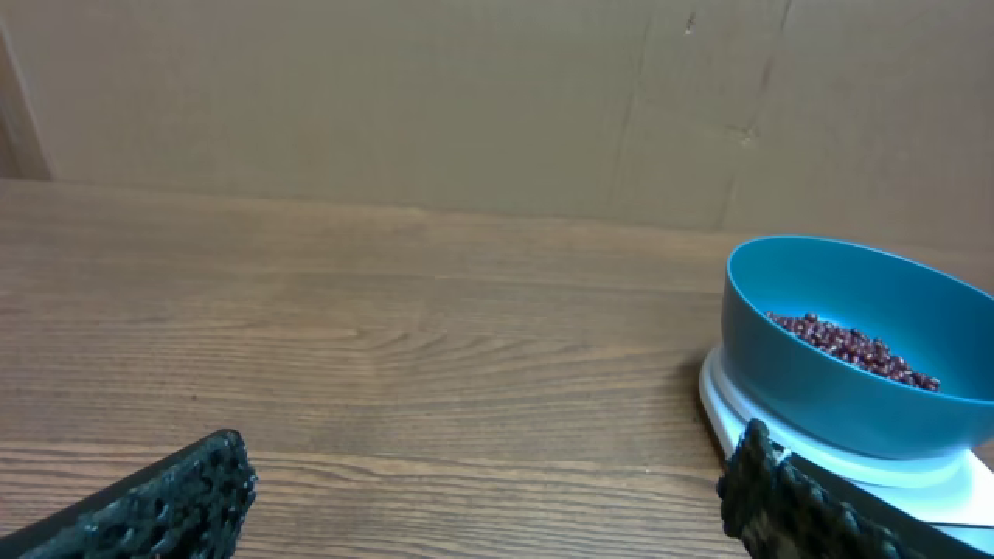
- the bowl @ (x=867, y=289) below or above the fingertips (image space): above
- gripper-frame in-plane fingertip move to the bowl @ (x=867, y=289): 27 cm right / 9 cm down
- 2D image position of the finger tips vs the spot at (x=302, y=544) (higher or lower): higher
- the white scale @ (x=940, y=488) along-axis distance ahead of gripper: 13 cm
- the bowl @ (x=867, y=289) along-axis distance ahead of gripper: 25 cm
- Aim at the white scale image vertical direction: down
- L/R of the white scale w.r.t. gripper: right
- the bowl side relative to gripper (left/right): right
